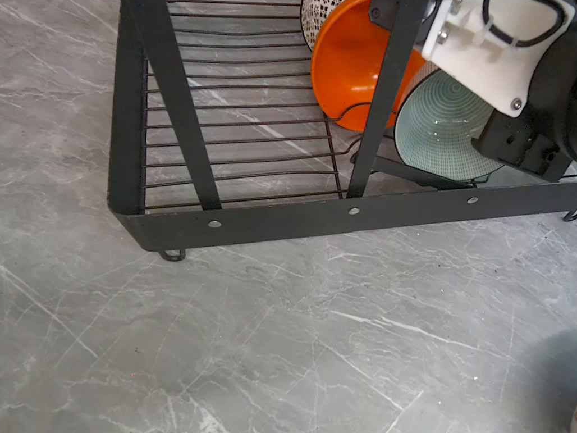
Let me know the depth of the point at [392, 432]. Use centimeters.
25.7 centimeters.
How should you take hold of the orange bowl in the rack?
Grip it gently by the rim and lift it clear of the rack's bars and the bowls beside it.
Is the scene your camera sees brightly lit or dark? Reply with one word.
Bright
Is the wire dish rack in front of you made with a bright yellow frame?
No, the rack's frame is black or dark grey.
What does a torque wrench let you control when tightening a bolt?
How tightly it's turned
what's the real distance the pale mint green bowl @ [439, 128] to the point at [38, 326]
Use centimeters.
31.2 centimeters.
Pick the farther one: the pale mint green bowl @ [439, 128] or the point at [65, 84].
The point at [65, 84].
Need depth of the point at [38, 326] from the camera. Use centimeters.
29.4 centimeters.
